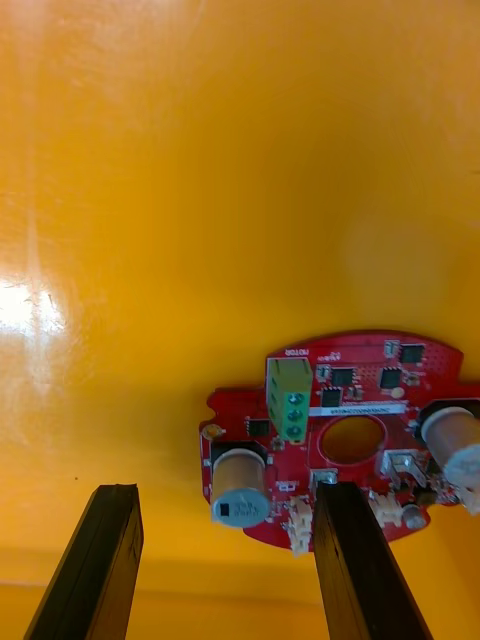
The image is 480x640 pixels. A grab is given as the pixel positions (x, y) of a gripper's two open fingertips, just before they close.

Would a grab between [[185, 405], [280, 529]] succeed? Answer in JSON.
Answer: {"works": true}

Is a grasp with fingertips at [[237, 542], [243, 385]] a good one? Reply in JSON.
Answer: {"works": true}

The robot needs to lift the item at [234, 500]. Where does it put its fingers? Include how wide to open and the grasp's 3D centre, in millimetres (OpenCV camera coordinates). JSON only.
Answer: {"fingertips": [[175, 474], [302, 471]], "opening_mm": 38, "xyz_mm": [2, 49, 118]}

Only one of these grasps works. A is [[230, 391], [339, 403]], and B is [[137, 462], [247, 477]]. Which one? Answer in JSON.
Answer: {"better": "A", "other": "misses"}

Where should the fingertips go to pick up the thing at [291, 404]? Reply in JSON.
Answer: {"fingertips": [[226, 391], [345, 400]]}

